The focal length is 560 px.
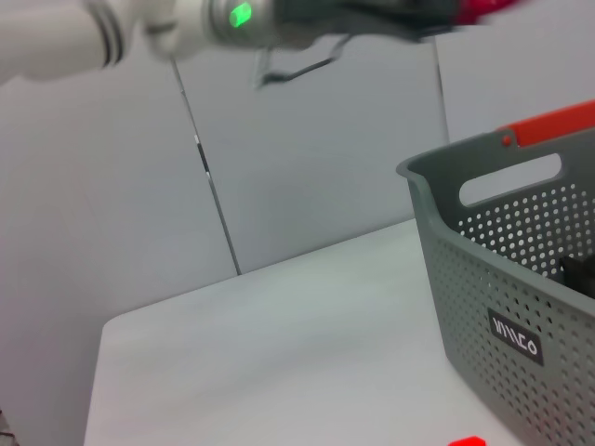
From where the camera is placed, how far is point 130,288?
88.3cm

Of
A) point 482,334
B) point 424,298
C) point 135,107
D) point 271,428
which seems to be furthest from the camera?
point 135,107

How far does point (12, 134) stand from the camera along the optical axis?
784mm

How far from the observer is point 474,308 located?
42.8cm

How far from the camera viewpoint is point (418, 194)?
45.1cm

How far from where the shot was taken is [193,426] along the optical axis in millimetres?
561

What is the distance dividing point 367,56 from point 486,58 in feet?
0.63

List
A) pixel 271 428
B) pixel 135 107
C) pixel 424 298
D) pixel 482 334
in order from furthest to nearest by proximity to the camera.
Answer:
pixel 135 107, pixel 424 298, pixel 271 428, pixel 482 334

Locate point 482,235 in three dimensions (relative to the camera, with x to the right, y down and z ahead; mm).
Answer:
(176, 10, 558)

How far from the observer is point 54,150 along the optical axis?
2.633 feet

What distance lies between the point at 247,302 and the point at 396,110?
0.38m

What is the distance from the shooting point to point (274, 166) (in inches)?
34.45

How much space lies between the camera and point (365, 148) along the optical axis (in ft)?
2.94

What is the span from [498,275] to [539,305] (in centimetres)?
3.8

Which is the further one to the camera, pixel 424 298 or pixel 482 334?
pixel 424 298

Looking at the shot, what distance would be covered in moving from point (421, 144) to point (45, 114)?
0.56 meters

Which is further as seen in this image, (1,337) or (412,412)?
(1,337)

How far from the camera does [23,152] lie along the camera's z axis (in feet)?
2.61

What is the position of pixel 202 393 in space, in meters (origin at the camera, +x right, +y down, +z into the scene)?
(-0.110, 0.183, 0.613)

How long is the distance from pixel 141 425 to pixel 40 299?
0.36 metres

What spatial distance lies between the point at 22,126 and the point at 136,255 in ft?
0.79

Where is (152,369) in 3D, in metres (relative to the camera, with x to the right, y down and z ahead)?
(-0.185, 0.177, 0.694)

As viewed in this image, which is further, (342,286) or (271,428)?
(342,286)
